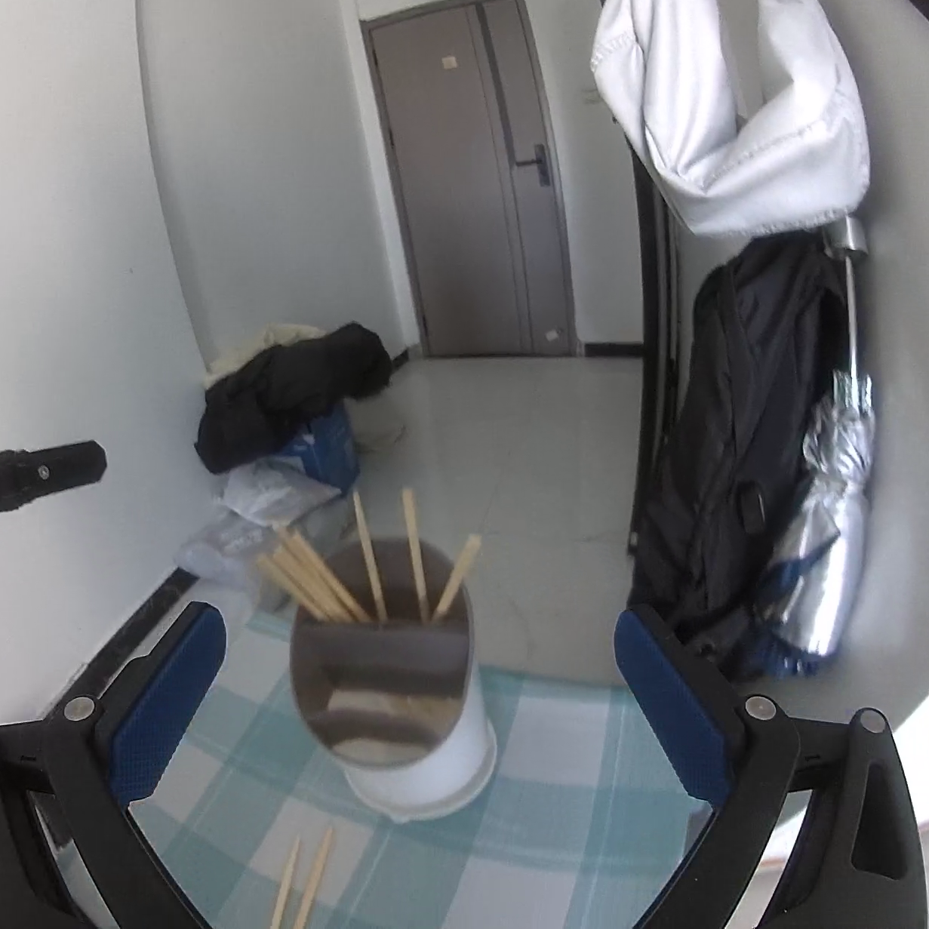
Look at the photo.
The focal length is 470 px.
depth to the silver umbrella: 228 millimeters
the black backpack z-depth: 246 millimeters
